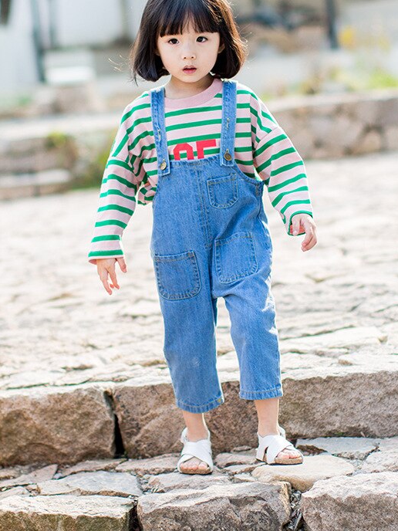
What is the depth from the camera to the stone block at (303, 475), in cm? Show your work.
Edge pixels: (259, 481), (350, 463)
Physical size parallel to the image plane: about 24.3 cm
Size in the image = sqrt((350 - 259)^2 + (481 - 463)^2) = 93 px
Focal length: about 870 px
Distance = focal length * physical size / size in the image = 870 * 24.3 / 93 = 227.3 cm
